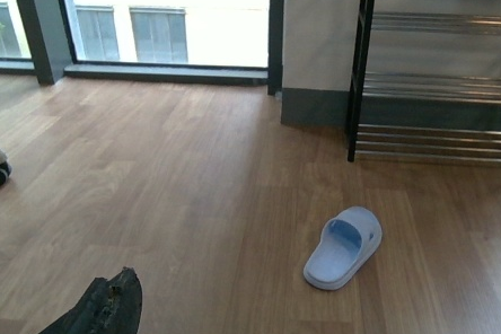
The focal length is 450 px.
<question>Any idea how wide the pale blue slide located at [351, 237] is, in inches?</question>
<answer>4.1 inches</answer>
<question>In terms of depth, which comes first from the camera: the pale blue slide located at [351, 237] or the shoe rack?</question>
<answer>The pale blue slide</answer>
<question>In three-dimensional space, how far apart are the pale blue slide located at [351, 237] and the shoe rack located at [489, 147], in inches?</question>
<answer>25.5 inches</answer>
